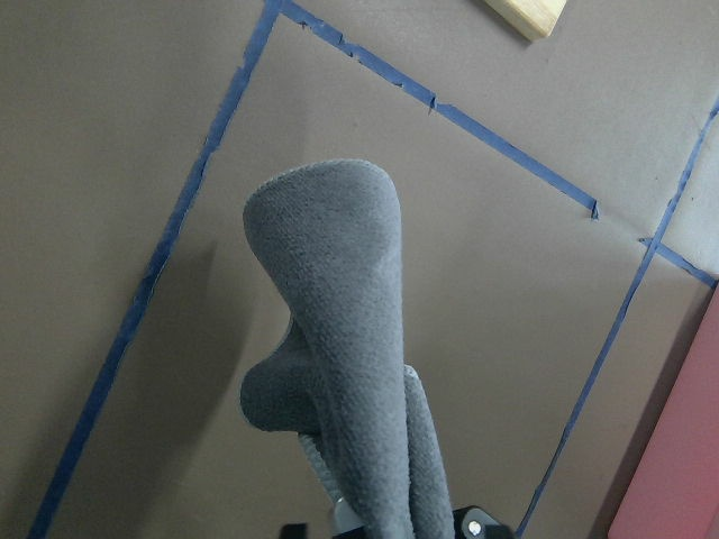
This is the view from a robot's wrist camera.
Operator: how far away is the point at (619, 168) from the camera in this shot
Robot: 0.453 metres
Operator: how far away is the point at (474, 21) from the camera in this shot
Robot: 0.375 metres
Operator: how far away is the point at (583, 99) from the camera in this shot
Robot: 0.424 metres
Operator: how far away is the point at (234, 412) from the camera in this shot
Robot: 0.363 metres
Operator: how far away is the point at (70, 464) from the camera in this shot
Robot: 0.328 metres
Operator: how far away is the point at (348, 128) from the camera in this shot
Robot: 0.355 metres
